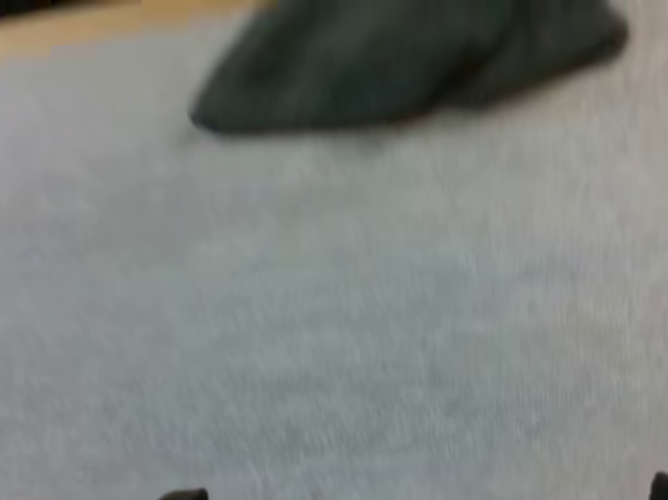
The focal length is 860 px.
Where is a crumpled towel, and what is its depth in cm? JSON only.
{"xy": [397, 58], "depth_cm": 52.4}
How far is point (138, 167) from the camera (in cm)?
59.2
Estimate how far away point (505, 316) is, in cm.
47.6
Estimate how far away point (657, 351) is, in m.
0.446
